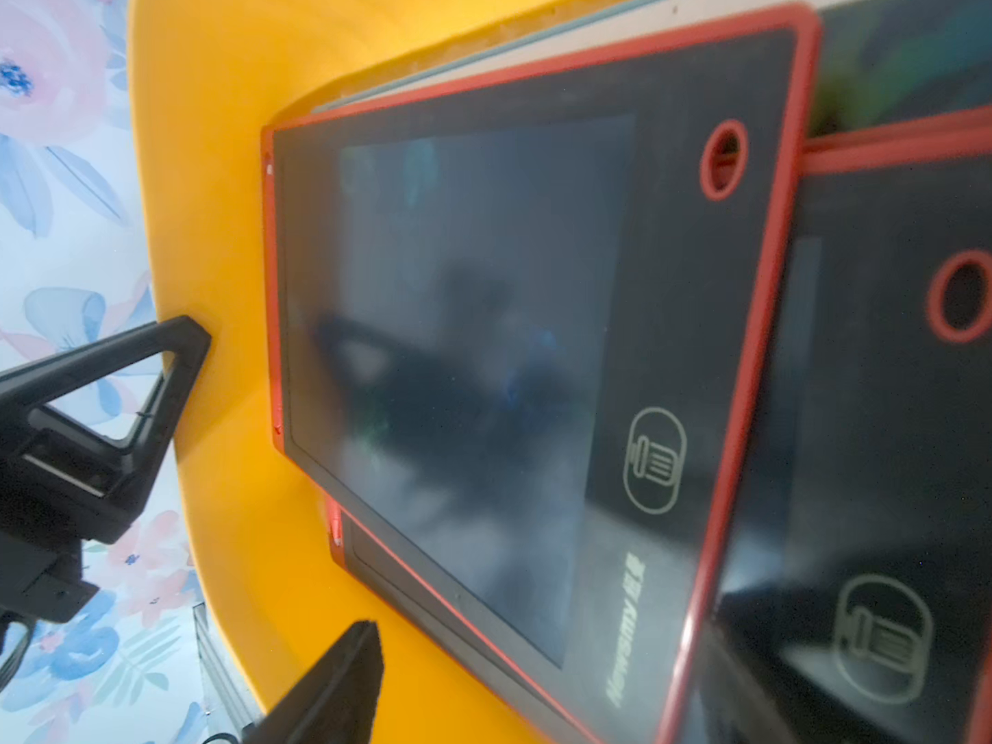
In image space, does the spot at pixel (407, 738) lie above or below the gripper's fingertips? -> The spot at pixel (407, 738) appears below the gripper's fingertips in the image.
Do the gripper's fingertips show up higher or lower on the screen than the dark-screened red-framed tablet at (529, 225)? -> The gripper's fingertips are lower in the photo.
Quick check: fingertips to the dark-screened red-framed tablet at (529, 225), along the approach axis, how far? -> Still 5.1 cm.
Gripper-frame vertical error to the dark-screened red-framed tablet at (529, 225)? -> You'd move 7.0 cm up.
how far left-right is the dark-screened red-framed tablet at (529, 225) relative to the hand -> It's 0.5 cm left.
